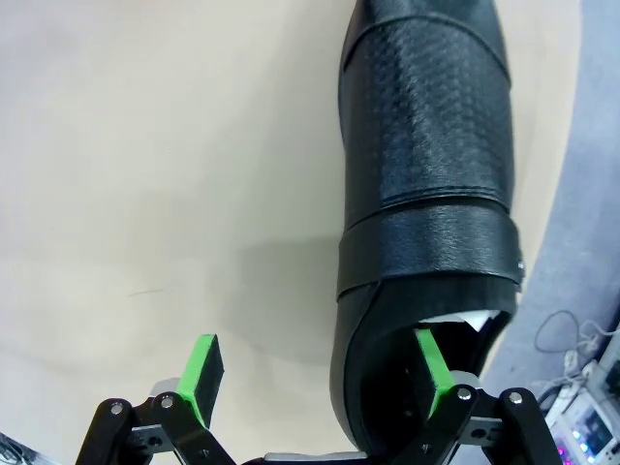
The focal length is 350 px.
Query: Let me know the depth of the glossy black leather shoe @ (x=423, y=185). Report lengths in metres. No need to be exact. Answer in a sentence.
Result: The glossy black leather shoe @ (x=423, y=185) sits 0.11 m from the camera.
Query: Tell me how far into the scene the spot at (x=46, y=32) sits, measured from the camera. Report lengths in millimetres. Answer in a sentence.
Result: Looking through the camera, the spot at (x=46, y=32) is about 145 mm away.
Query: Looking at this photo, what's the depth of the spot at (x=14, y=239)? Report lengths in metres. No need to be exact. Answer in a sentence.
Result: The camera is separated from the spot at (x=14, y=239) by 0.20 m.
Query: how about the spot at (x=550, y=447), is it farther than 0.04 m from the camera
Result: yes
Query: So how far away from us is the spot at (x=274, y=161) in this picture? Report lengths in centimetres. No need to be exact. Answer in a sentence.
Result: The z-distance from the camera to the spot at (x=274, y=161) is 18 cm.
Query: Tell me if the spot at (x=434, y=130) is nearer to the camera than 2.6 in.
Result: no
